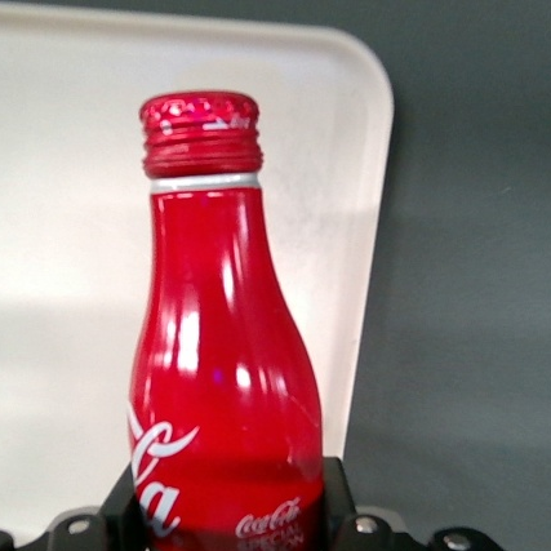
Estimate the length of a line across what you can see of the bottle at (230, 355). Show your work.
Physical span ≈ 4.0 cm
Endpoints: (136, 355), (306, 355)
Span in the image = 306 − 136 = 170 px
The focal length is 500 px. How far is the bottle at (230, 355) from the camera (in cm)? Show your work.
Distance = focal length × physical span ÷ span in the image = 500 × 4.0 ÷ 170 = 11.8 cm
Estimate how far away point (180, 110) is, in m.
0.102
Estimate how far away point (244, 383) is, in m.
0.107
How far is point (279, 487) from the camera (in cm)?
11.2
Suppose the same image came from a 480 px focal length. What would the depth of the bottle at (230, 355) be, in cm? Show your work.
Distance = focal length × physical span ÷ span in the image = 480 × 4.0 ÷ 170 = 11.3 cm
